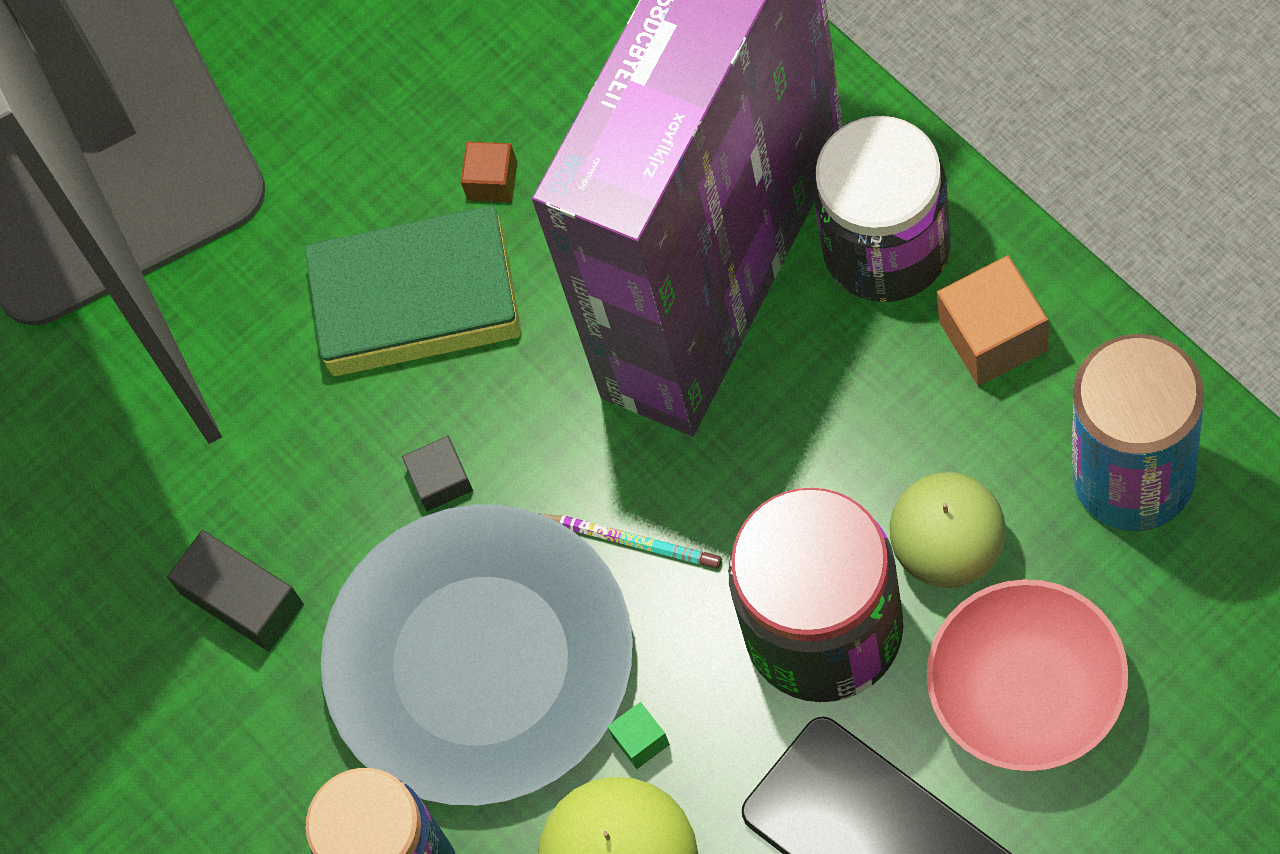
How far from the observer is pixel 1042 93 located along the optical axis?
8.533ft

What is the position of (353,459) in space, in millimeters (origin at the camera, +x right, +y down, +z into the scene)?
(-161, 18, 1802)

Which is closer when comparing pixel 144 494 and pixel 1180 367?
pixel 1180 367

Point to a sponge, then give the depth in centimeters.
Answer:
[412,291], 180.4 centimeters

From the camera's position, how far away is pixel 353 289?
1.809m

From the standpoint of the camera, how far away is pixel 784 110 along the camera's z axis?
1695 mm

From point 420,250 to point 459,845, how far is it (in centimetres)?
34.0

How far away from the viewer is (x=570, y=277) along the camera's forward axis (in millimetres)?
1639

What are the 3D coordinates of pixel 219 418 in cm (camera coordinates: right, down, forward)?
(-23.9, -0.5, 182.1)

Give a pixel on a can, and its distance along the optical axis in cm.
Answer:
(1136, 431), 162.1 cm

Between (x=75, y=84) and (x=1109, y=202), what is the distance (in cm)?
101.6

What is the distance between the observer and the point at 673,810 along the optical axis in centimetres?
164.3

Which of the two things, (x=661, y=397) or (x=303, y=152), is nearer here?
(x=661, y=397)

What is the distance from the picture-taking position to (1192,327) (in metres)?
2.509

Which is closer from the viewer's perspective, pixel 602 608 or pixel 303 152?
pixel 602 608

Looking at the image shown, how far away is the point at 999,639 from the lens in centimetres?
171.0

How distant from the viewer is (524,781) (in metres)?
1.702

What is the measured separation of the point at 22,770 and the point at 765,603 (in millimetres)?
435

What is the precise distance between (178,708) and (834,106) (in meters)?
0.492
